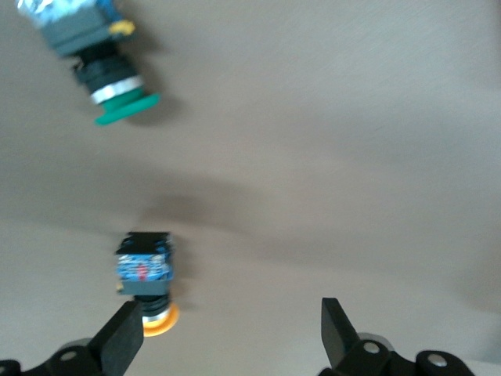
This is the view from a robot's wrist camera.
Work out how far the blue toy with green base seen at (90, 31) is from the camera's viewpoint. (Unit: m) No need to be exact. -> 0.15
